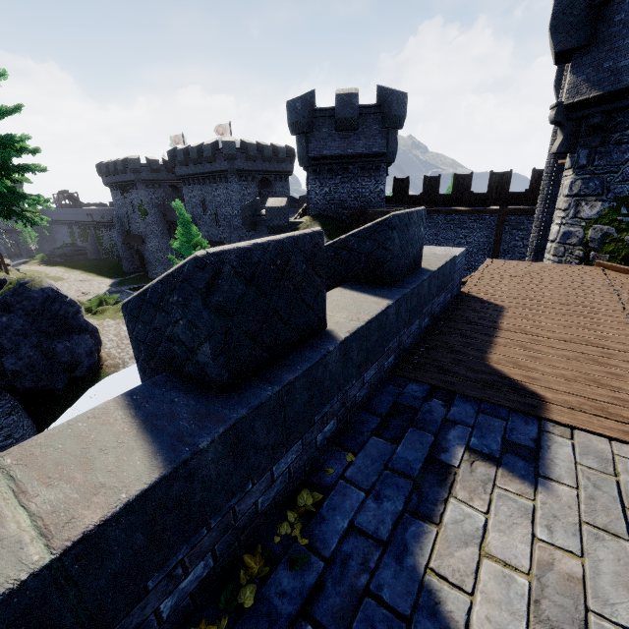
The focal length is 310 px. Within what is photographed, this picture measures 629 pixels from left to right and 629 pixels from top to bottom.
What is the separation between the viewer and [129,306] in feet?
8.41

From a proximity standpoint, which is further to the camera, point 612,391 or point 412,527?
point 612,391

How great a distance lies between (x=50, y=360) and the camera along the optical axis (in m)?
17.1

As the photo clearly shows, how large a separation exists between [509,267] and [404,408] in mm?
7654

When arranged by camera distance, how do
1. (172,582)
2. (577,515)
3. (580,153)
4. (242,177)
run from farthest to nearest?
1. (242,177)
2. (580,153)
3. (577,515)
4. (172,582)

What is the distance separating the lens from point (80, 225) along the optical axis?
6938cm

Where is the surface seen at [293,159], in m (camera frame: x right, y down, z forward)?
(-2.75, -20.12, 40.88)

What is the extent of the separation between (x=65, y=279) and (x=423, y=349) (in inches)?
2399

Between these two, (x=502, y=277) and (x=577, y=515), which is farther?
(x=502, y=277)

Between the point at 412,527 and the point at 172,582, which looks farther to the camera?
the point at 412,527

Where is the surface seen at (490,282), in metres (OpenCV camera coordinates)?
(4.42, -0.80, 7.88)

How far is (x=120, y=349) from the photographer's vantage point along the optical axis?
890 inches

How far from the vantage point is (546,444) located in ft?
9.86

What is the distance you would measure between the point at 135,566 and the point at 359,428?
2.23 metres

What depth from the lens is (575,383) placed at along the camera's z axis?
383 cm

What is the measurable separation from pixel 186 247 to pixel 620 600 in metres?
23.7

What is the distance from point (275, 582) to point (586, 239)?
12.2 metres

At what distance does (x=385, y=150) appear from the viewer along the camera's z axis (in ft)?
62.5

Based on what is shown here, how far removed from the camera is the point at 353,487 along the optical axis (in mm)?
2641

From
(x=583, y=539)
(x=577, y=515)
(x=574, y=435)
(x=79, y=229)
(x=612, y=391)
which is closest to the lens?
(x=583, y=539)

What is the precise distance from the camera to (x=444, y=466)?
2846mm

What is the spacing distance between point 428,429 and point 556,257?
10.8 metres

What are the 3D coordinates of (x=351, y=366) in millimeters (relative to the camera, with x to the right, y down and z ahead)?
(369, 516, 3146)
